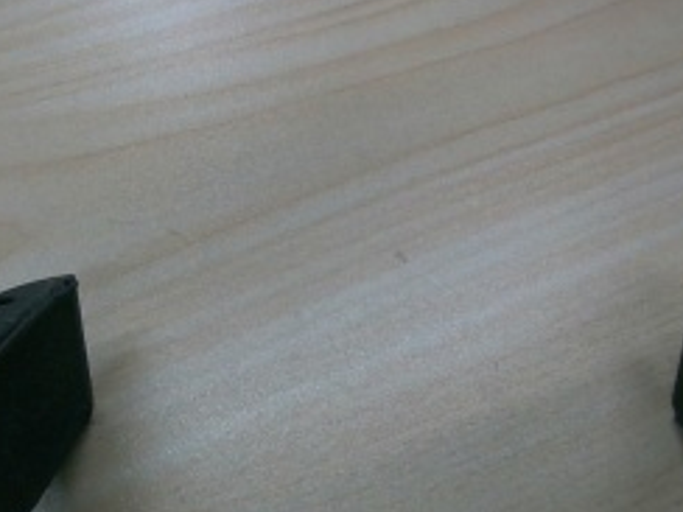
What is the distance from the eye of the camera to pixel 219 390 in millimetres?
123

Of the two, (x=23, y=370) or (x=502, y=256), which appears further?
(x=502, y=256)

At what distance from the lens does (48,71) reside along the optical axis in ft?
0.504

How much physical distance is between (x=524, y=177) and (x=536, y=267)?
2.3 centimetres

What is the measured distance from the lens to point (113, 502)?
0.114 meters

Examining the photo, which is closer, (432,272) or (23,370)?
(23,370)

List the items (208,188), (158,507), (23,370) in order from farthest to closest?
(208,188) → (158,507) → (23,370)

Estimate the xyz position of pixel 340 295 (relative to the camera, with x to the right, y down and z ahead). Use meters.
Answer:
(0.000, 0.008, 0.131)

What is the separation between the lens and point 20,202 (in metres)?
0.139

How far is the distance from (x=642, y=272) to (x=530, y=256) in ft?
0.081

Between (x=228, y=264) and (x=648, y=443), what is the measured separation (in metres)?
0.094

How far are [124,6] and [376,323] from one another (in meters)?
0.111

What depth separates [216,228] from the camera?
0.137 metres

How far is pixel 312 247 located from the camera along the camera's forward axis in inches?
5.34

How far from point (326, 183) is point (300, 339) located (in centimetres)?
3.8

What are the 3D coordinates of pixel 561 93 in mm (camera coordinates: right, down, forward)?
(55, -41, 153)

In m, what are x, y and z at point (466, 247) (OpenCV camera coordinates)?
(0.028, -0.002, 0.136)

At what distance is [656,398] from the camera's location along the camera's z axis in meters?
0.124

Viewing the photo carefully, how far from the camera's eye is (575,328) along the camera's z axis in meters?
0.130

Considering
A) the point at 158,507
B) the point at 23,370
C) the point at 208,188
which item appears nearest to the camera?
the point at 23,370

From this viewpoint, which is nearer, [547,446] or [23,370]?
[23,370]

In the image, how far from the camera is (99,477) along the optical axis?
0.379 feet

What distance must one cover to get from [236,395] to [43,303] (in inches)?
2.00
